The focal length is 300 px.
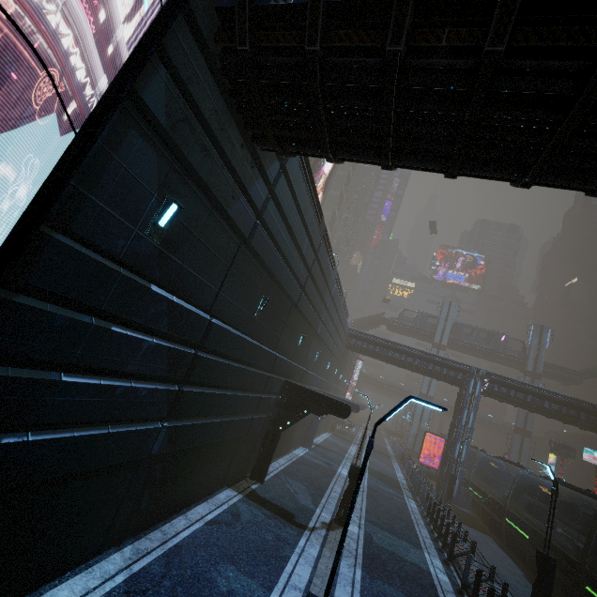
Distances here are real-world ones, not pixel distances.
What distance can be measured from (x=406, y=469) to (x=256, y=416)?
2626cm

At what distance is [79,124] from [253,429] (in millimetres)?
12612

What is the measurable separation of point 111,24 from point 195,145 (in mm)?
2047

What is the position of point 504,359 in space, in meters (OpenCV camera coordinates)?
(34.68, 10.17, 50.82)

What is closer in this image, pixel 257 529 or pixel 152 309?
pixel 152 309

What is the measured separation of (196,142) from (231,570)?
10.5 metres

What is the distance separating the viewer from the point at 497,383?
2836cm

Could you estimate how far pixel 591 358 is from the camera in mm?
75341

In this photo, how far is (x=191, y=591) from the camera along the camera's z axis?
6.85m

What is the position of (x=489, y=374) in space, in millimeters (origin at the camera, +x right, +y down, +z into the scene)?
(18571, 7336, 29356)

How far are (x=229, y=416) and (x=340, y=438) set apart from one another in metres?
31.8

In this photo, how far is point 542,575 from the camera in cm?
1161

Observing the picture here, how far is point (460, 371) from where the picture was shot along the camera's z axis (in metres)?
29.3

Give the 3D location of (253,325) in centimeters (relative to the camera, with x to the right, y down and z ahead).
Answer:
(-164, 97, 1097)

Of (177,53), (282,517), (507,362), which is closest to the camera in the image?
(177,53)

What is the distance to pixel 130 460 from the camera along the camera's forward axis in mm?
6666

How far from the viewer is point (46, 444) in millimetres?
4734

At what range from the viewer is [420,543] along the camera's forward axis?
14.8m

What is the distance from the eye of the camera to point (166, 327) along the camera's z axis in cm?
650

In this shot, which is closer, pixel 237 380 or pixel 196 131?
pixel 196 131

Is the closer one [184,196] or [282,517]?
[184,196]

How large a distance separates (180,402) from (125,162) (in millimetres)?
5660

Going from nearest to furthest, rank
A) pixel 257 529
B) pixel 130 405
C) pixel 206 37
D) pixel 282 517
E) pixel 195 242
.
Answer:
pixel 206 37
pixel 130 405
pixel 195 242
pixel 257 529
pixel 282 517
